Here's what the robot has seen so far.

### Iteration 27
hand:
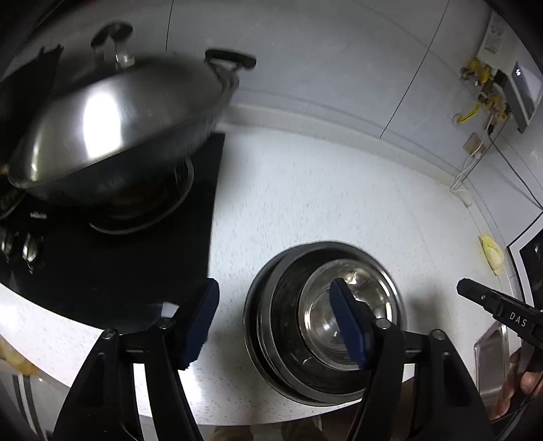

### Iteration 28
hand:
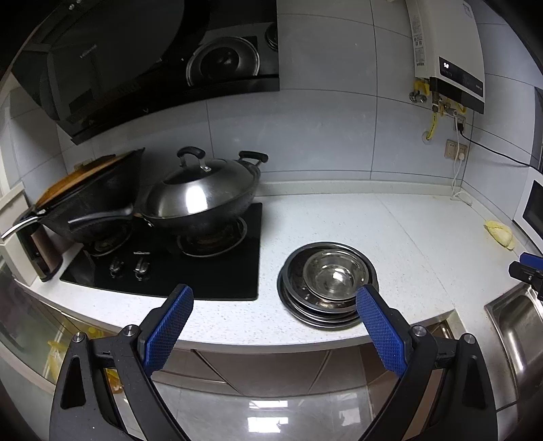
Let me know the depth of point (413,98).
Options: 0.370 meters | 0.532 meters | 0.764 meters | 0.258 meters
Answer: 0.532 meters
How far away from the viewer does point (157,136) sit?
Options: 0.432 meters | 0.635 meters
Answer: 0.635 meters
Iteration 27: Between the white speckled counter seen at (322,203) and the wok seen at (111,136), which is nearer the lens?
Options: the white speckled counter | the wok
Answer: the wok
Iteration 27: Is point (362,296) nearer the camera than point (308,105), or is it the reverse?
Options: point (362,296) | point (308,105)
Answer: point (362,296)
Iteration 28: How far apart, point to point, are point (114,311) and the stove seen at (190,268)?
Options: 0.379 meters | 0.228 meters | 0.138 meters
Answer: 0.228 meters
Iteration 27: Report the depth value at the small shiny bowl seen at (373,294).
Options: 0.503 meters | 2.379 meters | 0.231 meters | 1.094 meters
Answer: 0.231 meters
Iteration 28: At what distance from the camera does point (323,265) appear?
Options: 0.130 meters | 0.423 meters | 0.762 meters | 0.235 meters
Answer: 0.423 meters
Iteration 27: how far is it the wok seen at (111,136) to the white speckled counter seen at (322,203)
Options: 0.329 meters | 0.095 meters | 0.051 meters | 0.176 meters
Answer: 0.329 meters
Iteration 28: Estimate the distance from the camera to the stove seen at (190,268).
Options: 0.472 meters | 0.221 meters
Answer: 0.472 meters
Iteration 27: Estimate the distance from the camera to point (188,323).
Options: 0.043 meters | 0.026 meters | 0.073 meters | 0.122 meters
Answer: 0.073 meters
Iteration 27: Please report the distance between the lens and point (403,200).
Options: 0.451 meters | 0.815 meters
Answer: 0.451 meters
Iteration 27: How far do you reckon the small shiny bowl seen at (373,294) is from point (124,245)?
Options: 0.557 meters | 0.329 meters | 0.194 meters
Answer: 0.329 meters
